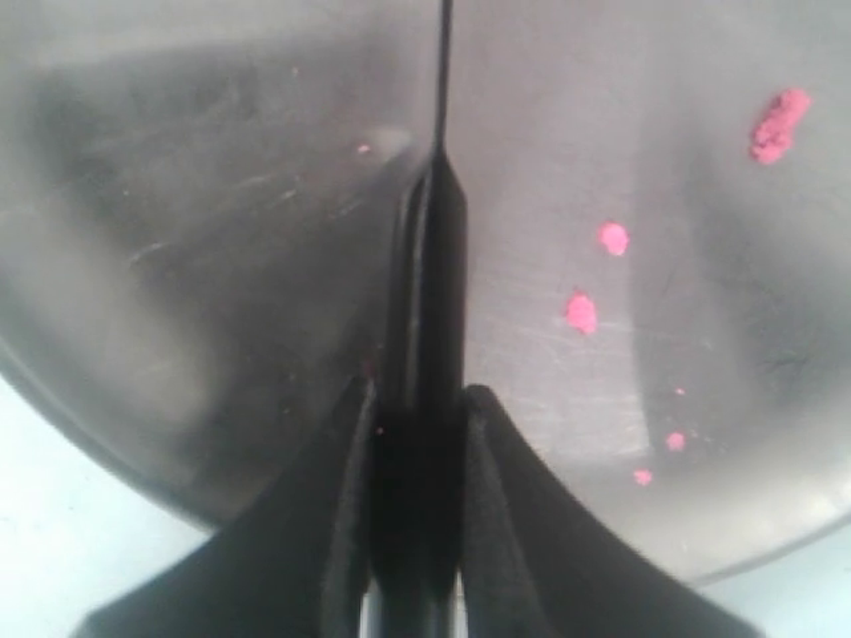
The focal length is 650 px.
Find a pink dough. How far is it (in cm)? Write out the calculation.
Position in the image: (773, 136)
Endpoints: (758, 161), (802, 92)
Size in the image = √((802 - 758)² + (161 - 92)²) = 82 px
Real size ≈ 1.6 cm
Distance = focal length × real size / size in the image = 650 × 1.6 / 82 = 12.7 cm
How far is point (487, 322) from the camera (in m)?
0.13
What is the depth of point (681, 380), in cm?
14.6
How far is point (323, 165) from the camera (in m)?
0.12
